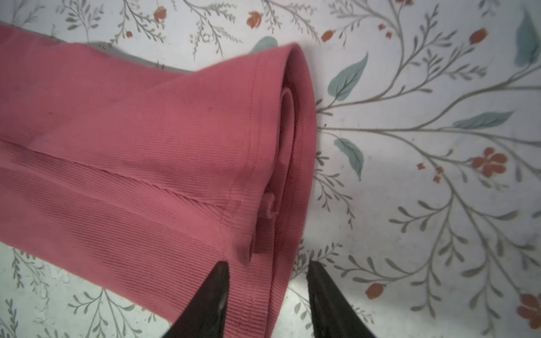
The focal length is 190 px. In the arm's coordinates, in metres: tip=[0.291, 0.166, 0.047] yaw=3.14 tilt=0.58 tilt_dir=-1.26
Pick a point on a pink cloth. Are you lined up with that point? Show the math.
Pink cloth: pixel (145, 159)
Spot straight below the gripper: (274, 254)
Gap right in the picture ≈ -0.081 m
Gap up in the picture ≈ 0.056 m
Picture right, in the arm's axes = (cos(yaw), sin(yaw)) = (cos(3.14), sin(3.14)) = (-1.000, 0.002)
Picture up, in the arm's axes = (-sin(yaw), cos(yaw)) = (-0.002, -1.000)
Move = gap right · picture right + gap up · picture up = -0.081 · (-1.000, 0.002) + 0.056 · (-0.002, -1.000) = (0.081, -0.056) m
New position = tip + move = (0.291, 0.166) + (0.081, -0.056) = (0.372, 0.110) m
Distance to move = √(0.081² + (-0.056)²) = 0.098 m
Lined up (within 0.02 m)? 0.098 ≥ 0.02, so no
